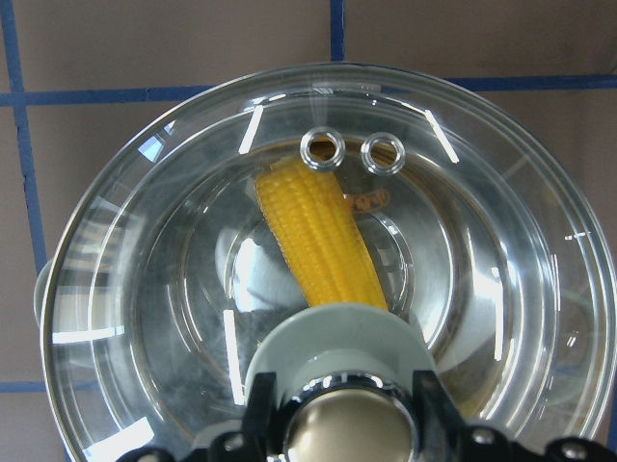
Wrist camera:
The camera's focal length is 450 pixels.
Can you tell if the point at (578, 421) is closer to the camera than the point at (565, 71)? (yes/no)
Yes
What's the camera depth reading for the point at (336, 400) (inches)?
5.2
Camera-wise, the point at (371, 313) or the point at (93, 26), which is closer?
point at (371, 313)
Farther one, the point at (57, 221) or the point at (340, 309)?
point at (57, 221)
